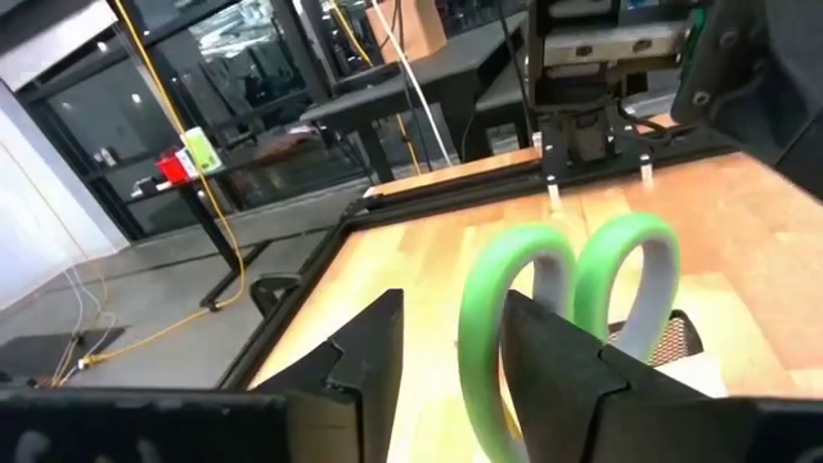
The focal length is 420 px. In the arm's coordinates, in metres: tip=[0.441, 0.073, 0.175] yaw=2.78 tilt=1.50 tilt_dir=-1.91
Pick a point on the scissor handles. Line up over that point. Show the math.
Scissor handles: pixel (565, 302)
Where the gripper would land: below the picture
Error right in the picture ≈ 0.027 m
Error up in the picture ≈ -0.007 m, after correcting for the viewing angle (in raw pixels, the point is above the landing spot)
Picture right, in the arm's axes = (cos(yaw), sin(yaw)) = (cos(2.78), sin(2.78)) = (-0.935, 0.354)
Picture up, in the arm's axes = (-sin(yaw), cos(yaw)) = (-0.354, -0.935)
Move = error right × picture right + error up × picture up = 0.027 × (-0.935, 0.354) + (-0.007) × (-0.354, -0.935) = (-0.023, 0.016) m
Target = tip + move = (0.441, 0.073) + (-0.023, 0.016) = (0.418, 0.089) m
Distance to move = √((-0.023)² + 0.016²) = 0.028 m
Lined up already (within 0.02 m)? 0.028 ≥ 0.02, so no
